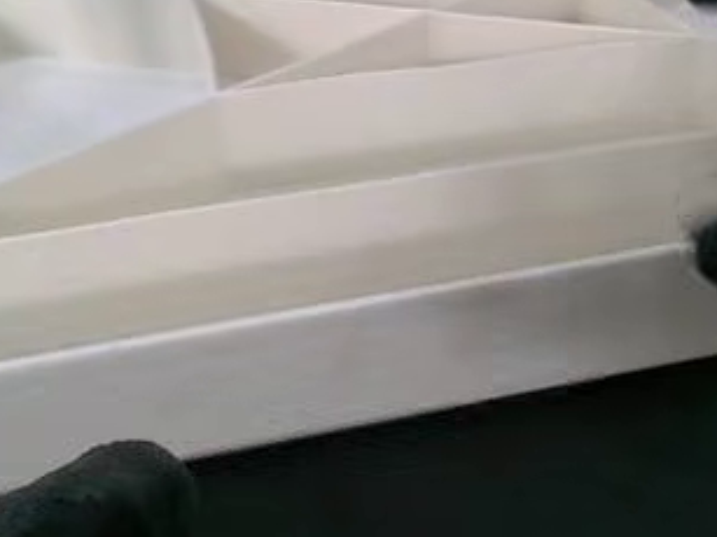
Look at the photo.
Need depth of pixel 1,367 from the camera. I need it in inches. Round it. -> 7
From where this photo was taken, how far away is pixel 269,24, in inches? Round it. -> 14
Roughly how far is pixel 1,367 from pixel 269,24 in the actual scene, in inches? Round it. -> 8
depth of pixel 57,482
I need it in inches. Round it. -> 3
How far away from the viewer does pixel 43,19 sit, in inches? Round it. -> 16
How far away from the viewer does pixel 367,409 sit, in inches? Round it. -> 8
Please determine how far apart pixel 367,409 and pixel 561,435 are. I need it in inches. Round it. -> 2
